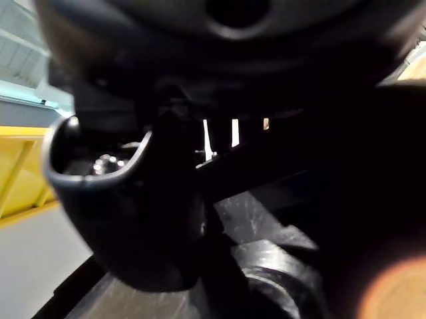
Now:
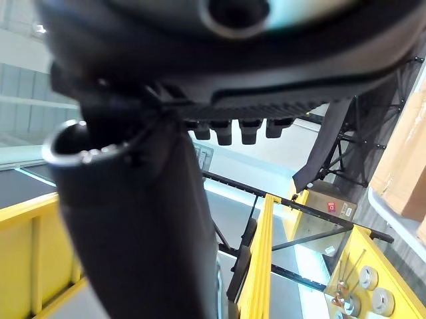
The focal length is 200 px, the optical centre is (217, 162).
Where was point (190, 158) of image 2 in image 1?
moved
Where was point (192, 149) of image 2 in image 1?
moved
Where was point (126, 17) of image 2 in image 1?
on the gripper
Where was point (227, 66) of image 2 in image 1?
moved
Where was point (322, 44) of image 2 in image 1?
on the gripper
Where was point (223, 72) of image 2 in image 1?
moved
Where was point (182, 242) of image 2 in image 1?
moved
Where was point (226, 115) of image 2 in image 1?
on the gripper
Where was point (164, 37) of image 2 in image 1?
on the gripper
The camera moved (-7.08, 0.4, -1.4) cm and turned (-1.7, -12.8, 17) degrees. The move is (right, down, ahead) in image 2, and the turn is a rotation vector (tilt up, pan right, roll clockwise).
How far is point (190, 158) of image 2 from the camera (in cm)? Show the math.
Same point in image 1: it moved, so can't triangulate
Estimated depth ≈ 5.8 cm
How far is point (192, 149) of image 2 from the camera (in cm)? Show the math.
Same point in image 1: it moved, so can't triangulate
Estimated depth ≈ 6.1 cm
